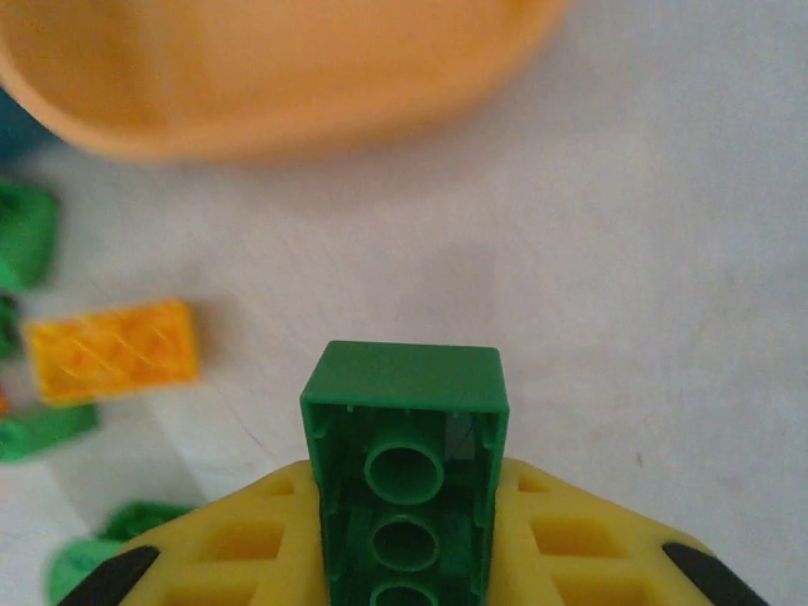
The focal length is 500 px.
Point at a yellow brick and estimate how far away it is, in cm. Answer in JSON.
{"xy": [116, 352], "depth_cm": 18.5}
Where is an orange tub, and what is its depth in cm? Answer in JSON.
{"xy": [149, 81], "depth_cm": 18.6}
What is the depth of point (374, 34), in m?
0.185
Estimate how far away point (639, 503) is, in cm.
18.7
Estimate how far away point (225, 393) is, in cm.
20.3
